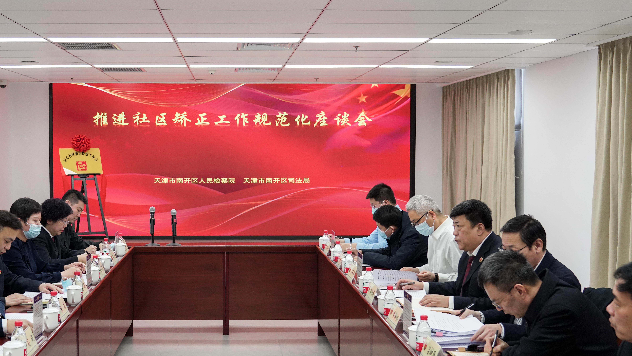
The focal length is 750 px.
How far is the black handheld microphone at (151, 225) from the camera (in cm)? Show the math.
Edge pixels: (152, 205), (152, 244)
Physical size across the view: about 33.8 cm
Apparent size = 244 - 205 = 39 px
Depth = focal length * physical size / apparent size = 750 * 33.8 / 39 = 650.0 cm
